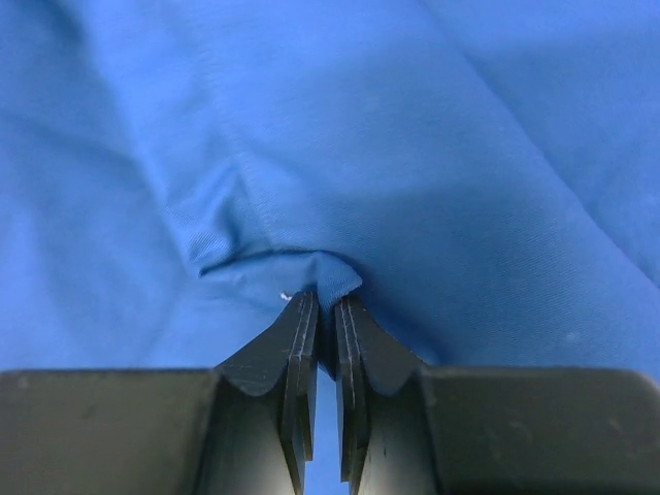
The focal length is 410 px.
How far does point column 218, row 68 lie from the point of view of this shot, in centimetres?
13.9

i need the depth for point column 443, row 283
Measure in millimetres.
147

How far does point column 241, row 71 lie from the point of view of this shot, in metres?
0.138

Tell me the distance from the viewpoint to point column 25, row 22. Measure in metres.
0.140

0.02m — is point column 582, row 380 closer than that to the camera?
nope

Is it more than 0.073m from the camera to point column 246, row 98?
yep

